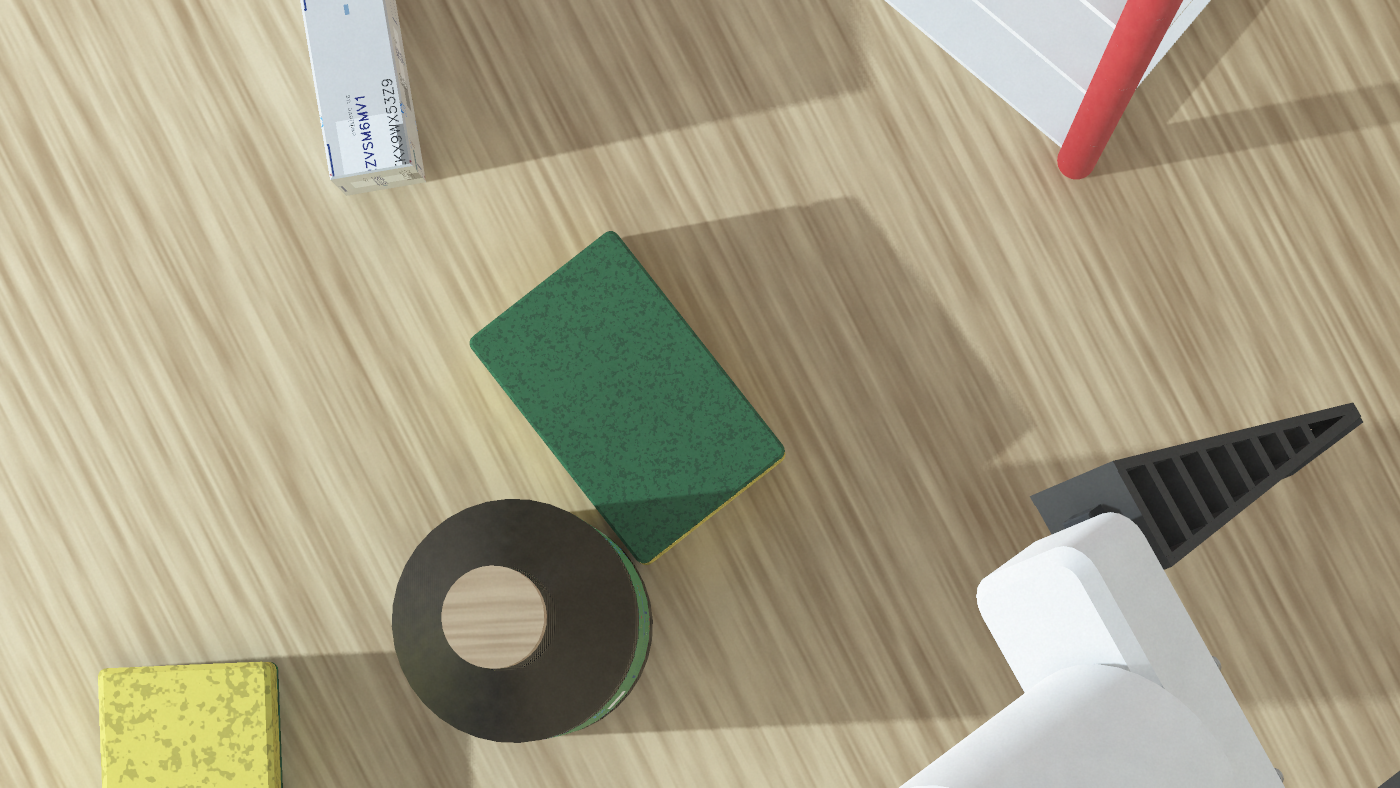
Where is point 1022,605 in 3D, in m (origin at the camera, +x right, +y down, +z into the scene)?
(0.084, 0.055, 1.536)

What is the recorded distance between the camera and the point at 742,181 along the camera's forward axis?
2017mm

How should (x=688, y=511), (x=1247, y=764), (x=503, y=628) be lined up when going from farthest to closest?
(x=688, y=511), (x=503, y=628), (x=1247, y=764)

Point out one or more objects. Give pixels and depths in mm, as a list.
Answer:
- sponge (628, 398): 1978 mm

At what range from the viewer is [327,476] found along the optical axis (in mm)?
2015

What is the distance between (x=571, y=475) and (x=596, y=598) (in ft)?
0.59

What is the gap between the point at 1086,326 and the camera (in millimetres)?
2012

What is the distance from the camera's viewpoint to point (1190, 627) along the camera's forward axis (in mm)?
1534

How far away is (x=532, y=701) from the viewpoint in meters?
1.80

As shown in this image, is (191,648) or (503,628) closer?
(503,628)

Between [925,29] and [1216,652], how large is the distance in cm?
23.5

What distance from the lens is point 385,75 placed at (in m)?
1.95

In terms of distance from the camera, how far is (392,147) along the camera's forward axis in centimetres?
195.3

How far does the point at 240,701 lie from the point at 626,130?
0.24 meters

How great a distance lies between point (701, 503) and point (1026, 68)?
0.19 metres

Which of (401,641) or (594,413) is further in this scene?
(594,413)

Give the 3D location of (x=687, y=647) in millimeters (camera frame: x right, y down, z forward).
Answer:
(-4, 87, 2010)

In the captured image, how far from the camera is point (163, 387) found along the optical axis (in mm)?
2018
